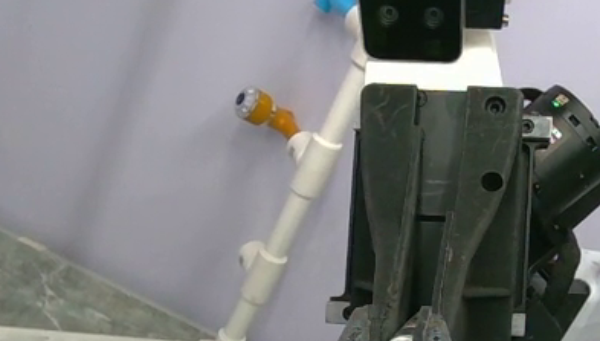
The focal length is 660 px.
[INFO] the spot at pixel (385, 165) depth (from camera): 9 in
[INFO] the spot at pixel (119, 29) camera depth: 34 in
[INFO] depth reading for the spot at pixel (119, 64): 34 in
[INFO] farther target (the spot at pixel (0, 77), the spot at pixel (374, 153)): The spot at pixel (0, 77)
